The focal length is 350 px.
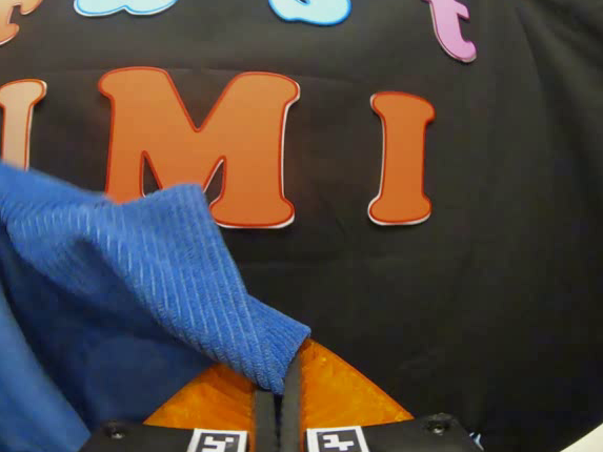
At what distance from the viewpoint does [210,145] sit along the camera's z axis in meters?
0.53

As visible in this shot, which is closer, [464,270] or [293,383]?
[293,383]

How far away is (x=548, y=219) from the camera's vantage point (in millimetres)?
788

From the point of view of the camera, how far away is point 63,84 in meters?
0.45

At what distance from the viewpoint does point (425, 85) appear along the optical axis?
2.059 ft

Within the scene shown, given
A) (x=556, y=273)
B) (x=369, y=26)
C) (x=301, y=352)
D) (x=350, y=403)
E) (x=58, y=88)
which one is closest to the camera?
(x=350, y=403)

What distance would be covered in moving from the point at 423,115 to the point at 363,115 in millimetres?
141

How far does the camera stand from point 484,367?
2.504 ft

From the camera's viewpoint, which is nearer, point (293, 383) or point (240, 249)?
point (293, 383)

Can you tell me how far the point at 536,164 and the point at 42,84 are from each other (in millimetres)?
1172

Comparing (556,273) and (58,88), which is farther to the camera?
(556,273)

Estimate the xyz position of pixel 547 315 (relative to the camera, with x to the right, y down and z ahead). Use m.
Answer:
(0.790, 0.348, 0.841)

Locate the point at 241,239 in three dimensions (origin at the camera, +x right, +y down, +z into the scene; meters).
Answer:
(-0.099, 0.026, 0.558)

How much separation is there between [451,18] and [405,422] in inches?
36.91

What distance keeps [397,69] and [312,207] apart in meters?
0.37

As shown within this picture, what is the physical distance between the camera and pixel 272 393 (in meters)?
0.10

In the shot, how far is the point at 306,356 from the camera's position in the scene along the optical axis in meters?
0.12

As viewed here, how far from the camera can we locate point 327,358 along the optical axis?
0.397 feet

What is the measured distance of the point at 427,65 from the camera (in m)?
0.63

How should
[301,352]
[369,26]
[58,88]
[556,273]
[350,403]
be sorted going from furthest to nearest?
[556,273] → [369,26] → [58,88] → [301,352] → [350,403]

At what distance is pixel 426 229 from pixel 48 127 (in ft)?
2.47

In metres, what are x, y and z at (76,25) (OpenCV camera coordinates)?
(-0.434, -0.434, 0.439)

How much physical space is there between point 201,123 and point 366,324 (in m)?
0.52
